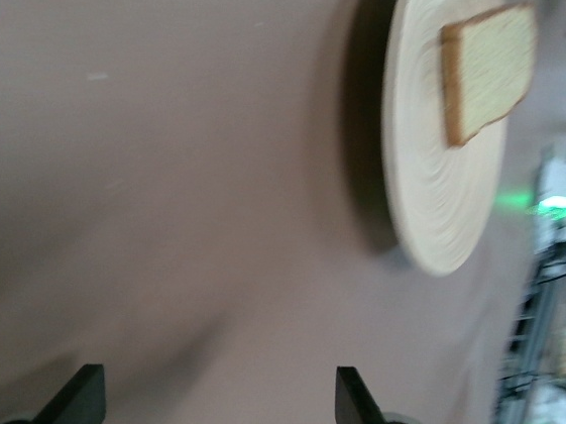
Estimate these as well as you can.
required lateral move for the bread at (488, 49):
right
TCP to the plate at (441, 187) along tool axis:
0.227m
the bread at (488, 49) ahead of fingertips along the gripper's axis:
0.226m
